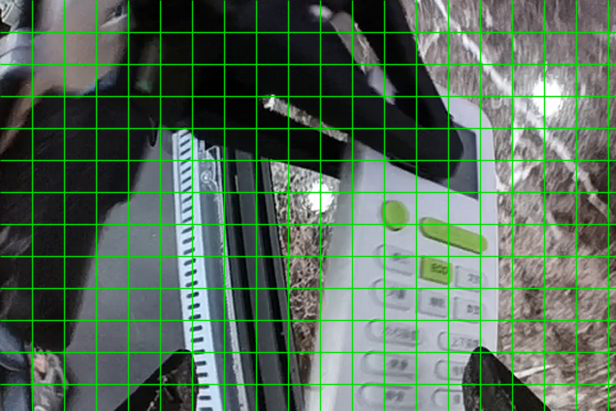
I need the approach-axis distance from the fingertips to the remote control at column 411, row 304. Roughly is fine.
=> approx. 20 millimetres
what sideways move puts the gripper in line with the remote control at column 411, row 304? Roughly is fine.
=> right 21 millimetres
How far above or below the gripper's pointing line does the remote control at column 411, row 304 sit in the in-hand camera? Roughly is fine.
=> up 4 millimetres
